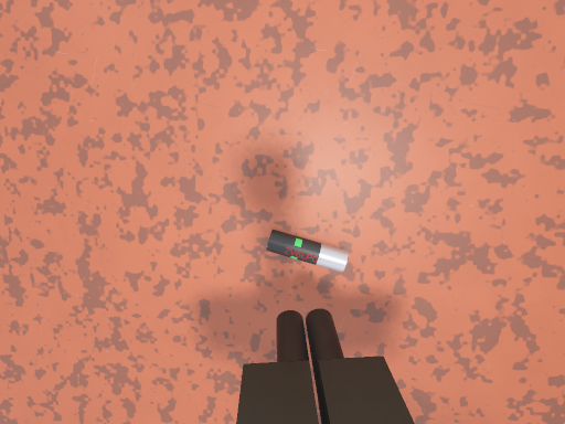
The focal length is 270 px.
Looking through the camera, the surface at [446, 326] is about 18cm away.
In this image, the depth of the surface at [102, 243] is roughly 19cm.
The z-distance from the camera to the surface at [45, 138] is 18cm.
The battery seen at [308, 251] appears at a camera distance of 16cm.
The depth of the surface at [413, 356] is 18cm.
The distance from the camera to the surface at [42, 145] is 18cm.
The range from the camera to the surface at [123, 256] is 19cm.
